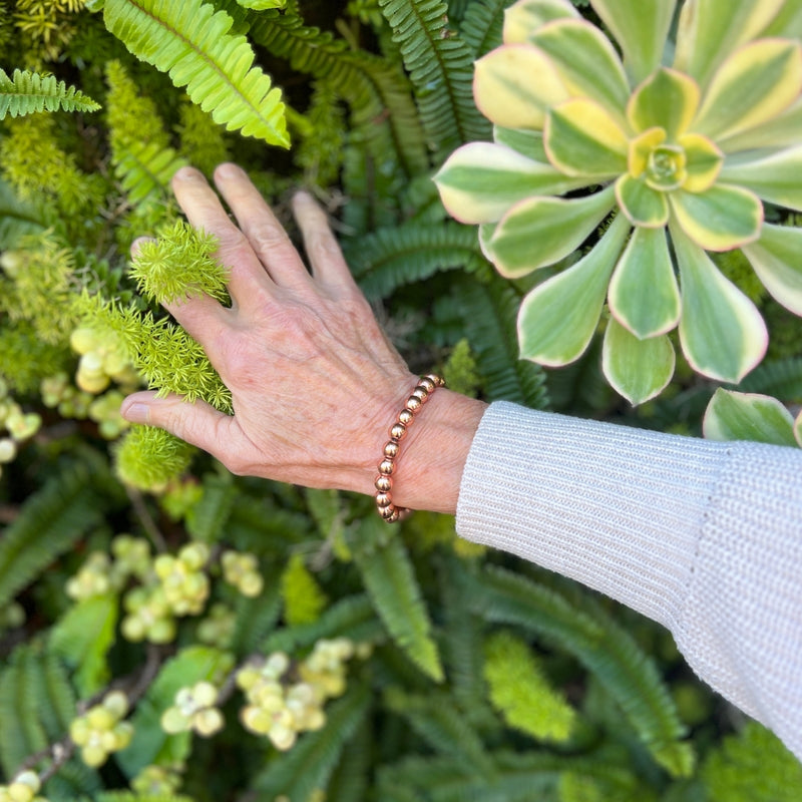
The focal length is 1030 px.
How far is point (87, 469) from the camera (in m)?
0.691
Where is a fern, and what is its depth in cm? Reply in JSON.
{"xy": [593, 655], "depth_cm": 65.5}
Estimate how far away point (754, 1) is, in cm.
38.8
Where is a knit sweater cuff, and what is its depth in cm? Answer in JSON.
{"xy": [591, 502], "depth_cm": 45.4}
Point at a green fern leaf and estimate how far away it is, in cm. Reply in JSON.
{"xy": [395, 591], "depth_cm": 61.8}
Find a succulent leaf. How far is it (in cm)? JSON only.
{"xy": [715, 317], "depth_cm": 42.2}
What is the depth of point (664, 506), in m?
0.440
